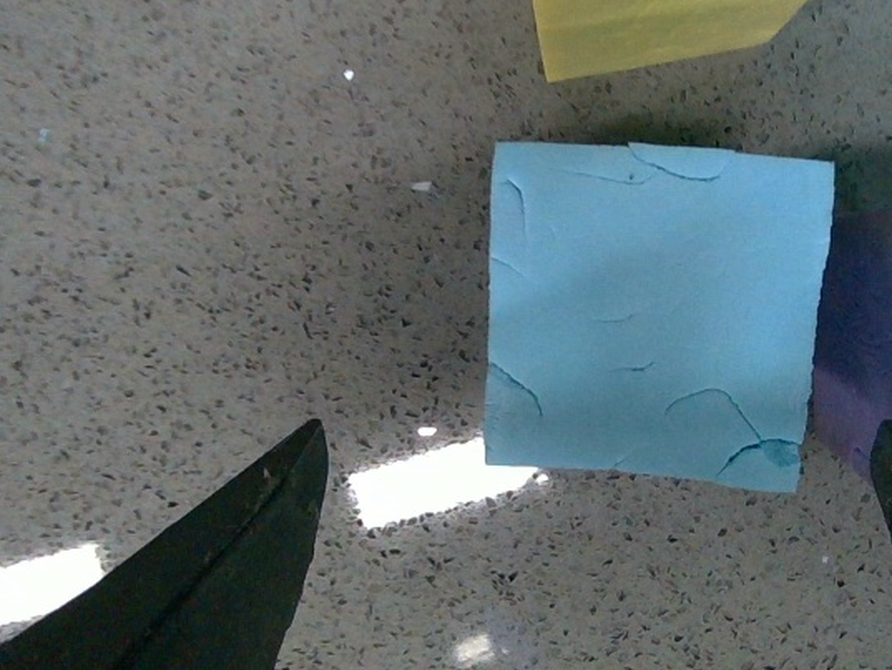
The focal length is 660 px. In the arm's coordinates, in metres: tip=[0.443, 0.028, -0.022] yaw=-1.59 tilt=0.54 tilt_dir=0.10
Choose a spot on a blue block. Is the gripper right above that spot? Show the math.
Blue block: pixel (658, 271)
Going straight down, the gripper lands at: (583, 417)
Error right in the image: about 0.012 m
Error up in the image: about 0.026 m
Image right, in the arm's axes = (cos(yaw), sin(yaw)) = (cos(-1.59), sin(-1.59)) = (-0.019, -1.000)
Image up, in the arm's axes = (-sin(yaw), cos(yaw)) = (1.000, -0.019)
Move = error right * image right + error up * image up = 0.012 * (-0.019, -1.000) + 0.026 * (1.000, -0.019) = (0.026, -0.012) m
New position = tip + move = (0.443, 0.028) + (0.026, -0.012) = (0.469, 0.016) m
Length of the move = sqrt(0.026^2 + (-0.012)^2) = 0.029 m
Lined up (within 0.02 m)? 0.029 >= 0.02, so no
